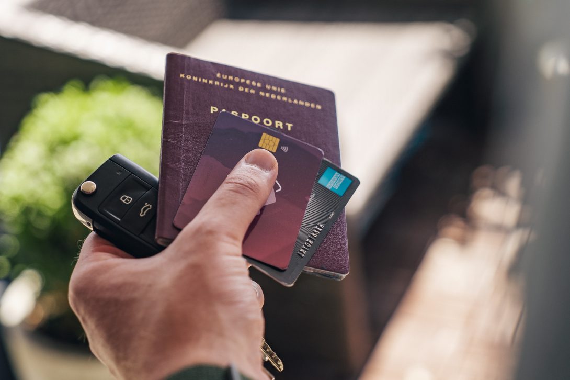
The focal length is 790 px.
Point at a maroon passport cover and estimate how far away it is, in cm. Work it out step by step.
Location: (248, 103)
Opposite edges: (164, 93), (344, 216)
Span in pixels = sqrt((344 - 164)^2 + (216 - 93)^2) = 218 px
Real span: about 10.9 cm
Distance = focal length * real span / span in pixels = 790 * 10.9 / 218 = 39.5 cm
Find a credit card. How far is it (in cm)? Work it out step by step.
Location: (283, 195)
Opposite edges: (216, 120), (295, 244)
Span in pixels = sqrt((295 - 216)^2 + (244 - 120)^2) = 147 px
Real span: about 7.1 cm
Distance = focal length * real span / span in pixels = 790 * 7.1 / 147 = 38.2 cm
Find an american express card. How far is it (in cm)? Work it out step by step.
Location: (316, 220)
Opposite edges: (278, 281), (344, 170)
Span in pixels = sqrt((344 - 278)^2 + (281 - 170)^2) = 129 px
Real span: about 6.4 cm
Distance = focal length * real span / span in pixels = 790 * 6.4 / 129 = 39.2 cm
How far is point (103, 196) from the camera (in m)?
0.381
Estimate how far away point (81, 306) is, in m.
0.353
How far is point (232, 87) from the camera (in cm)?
40.1
